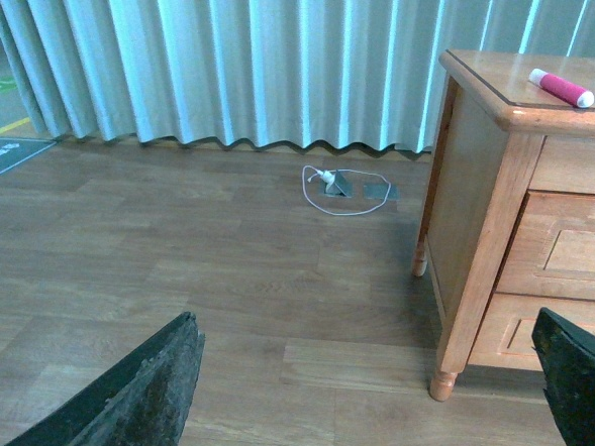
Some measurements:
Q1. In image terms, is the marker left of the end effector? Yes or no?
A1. No.

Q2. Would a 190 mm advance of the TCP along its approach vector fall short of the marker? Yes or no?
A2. Yes.

